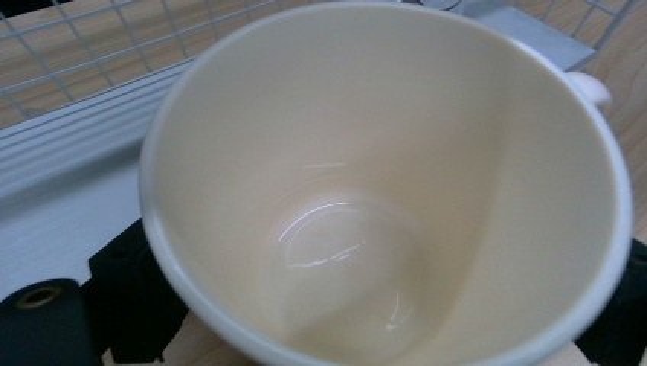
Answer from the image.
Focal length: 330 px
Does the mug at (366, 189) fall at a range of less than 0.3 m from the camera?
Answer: Yes.
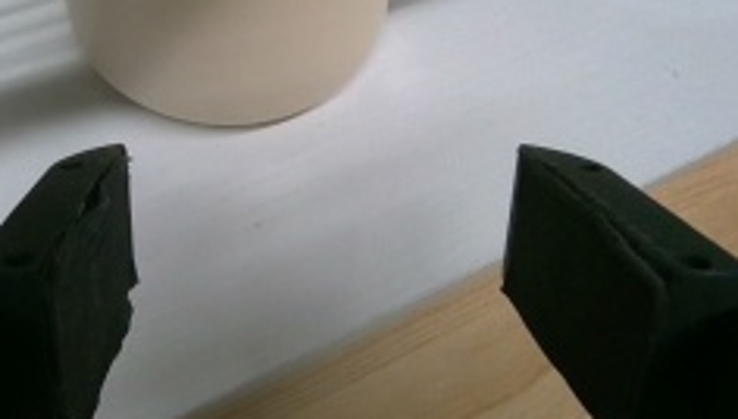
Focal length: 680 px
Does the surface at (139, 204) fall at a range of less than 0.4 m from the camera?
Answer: Yes.
